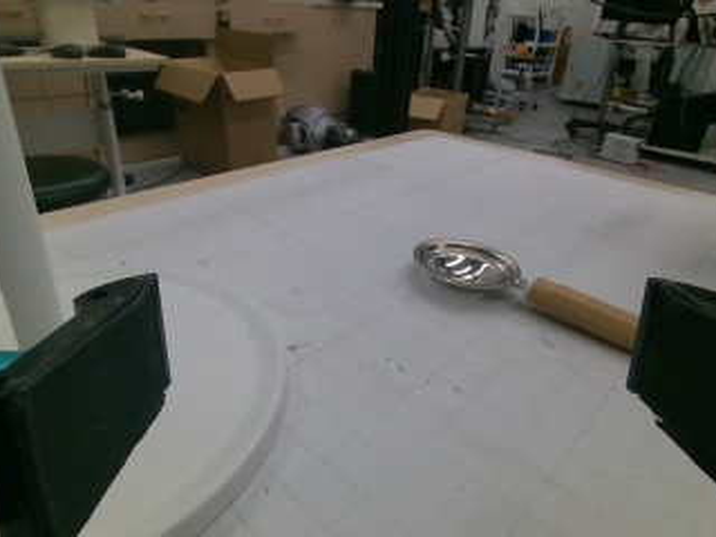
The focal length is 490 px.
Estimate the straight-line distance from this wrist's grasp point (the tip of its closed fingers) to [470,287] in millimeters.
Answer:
224

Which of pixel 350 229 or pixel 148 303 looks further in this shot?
pixel 350 229

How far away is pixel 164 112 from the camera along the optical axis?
2.558m

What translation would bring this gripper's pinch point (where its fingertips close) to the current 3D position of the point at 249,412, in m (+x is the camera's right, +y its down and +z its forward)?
(-0.054, 0.054, 0.093)

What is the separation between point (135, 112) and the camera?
245.1cm

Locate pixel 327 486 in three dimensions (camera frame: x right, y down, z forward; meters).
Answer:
(-0.012, 0.085, 0.189)

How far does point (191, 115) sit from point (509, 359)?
248.3 centimetres

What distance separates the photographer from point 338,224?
424 millimetres

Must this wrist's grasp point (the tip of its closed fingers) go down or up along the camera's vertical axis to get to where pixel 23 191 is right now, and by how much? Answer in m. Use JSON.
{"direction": "up", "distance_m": 0.036}

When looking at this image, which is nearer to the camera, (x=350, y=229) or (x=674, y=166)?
(x=350, y=229)

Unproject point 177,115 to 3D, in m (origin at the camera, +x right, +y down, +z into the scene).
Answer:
(-0.946, -0.805, 2.524)

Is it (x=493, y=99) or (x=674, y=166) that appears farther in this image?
(x=493, y=99)

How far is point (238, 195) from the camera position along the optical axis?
0.474 m

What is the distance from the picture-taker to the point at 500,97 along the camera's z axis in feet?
12.728

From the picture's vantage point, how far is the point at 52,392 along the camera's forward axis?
0.198 feet

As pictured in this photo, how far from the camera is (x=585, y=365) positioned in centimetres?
26.9

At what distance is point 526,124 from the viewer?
3.599 meters

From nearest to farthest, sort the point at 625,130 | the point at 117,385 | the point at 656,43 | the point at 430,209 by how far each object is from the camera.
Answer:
the point at 117,385
the point at 430,209
the point at 656,43
the point at 625,130

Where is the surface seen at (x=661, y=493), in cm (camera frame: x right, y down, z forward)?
(12.3, 9.1, 19.7)

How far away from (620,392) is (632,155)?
3158mm

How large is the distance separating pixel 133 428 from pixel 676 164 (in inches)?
137.54

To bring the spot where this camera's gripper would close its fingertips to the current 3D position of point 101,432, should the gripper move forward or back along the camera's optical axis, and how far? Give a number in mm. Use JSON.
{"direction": "back", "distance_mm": 43}

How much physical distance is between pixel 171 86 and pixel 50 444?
2590mm

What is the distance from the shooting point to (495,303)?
1.055 feet

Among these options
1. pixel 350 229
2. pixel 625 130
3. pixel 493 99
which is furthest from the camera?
pixel 493 99

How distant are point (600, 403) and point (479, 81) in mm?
3951

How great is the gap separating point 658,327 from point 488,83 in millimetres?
4191
